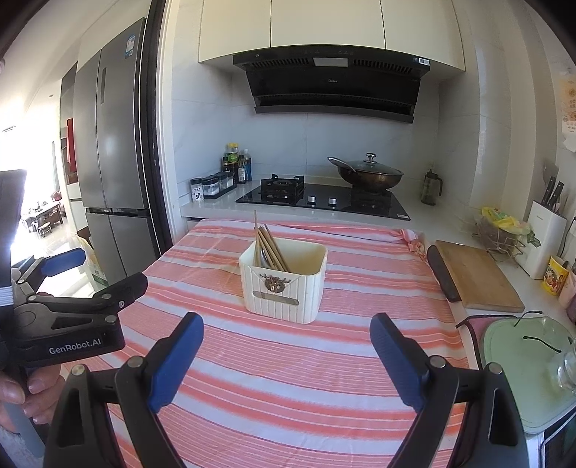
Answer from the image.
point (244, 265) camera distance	42.6 centimetres
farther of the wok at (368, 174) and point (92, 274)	point (92, 274)
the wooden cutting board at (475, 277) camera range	44.2 centimetres
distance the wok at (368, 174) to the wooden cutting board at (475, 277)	59.6 centimetres
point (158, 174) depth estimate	85.1 centimetres
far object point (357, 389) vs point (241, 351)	point (241, 351)
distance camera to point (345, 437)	22.2 centimetres
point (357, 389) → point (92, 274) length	244.9 centimetres
